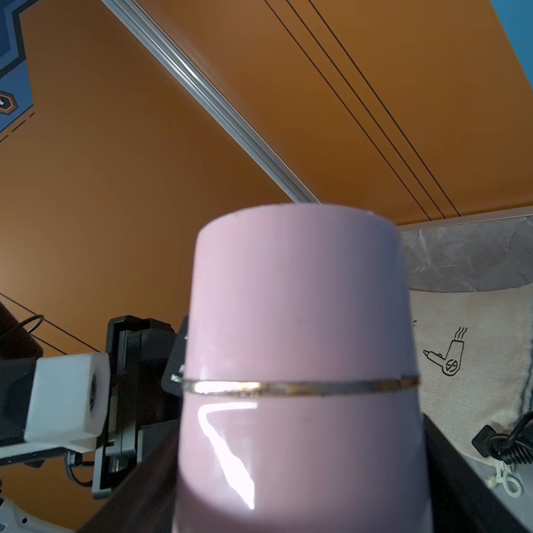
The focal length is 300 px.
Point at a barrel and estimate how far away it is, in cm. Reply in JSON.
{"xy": [298, 300], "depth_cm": 6.6}
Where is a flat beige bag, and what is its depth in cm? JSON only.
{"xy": [478, 350], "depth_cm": 40.0}
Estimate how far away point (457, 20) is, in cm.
37.9
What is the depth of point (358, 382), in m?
0.065
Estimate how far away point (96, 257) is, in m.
0.693
